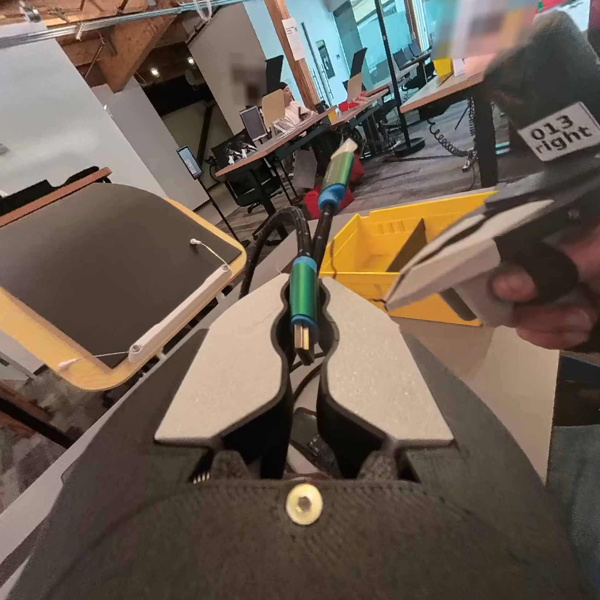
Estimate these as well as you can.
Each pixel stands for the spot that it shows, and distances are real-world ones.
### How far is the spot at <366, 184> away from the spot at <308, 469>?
350.8 cm.

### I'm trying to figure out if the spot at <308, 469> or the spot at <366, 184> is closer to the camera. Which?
The spot at <308, 469>.

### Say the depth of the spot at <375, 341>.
8.8 cm.

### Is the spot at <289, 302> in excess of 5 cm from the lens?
Yes.

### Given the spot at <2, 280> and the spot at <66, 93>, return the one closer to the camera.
The spot at <2, 280>.

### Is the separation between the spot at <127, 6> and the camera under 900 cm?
Yes.

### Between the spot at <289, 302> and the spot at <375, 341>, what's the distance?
3.4 cm.

